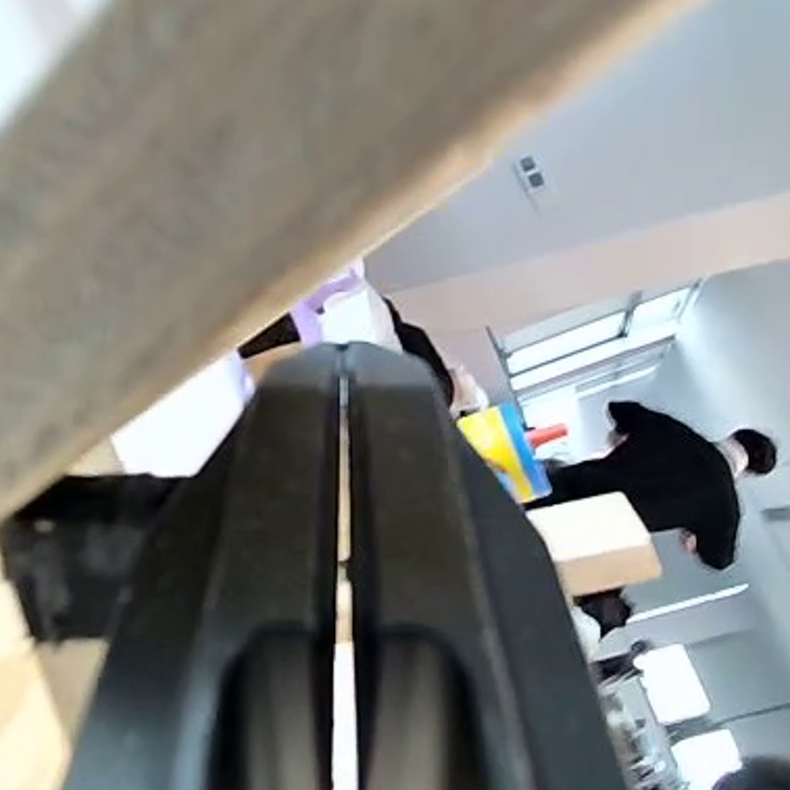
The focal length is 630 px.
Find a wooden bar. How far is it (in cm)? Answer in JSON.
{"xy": [276, 105], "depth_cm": 5.4}
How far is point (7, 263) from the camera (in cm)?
6.2
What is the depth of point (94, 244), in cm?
6.0
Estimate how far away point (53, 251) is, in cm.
6.1
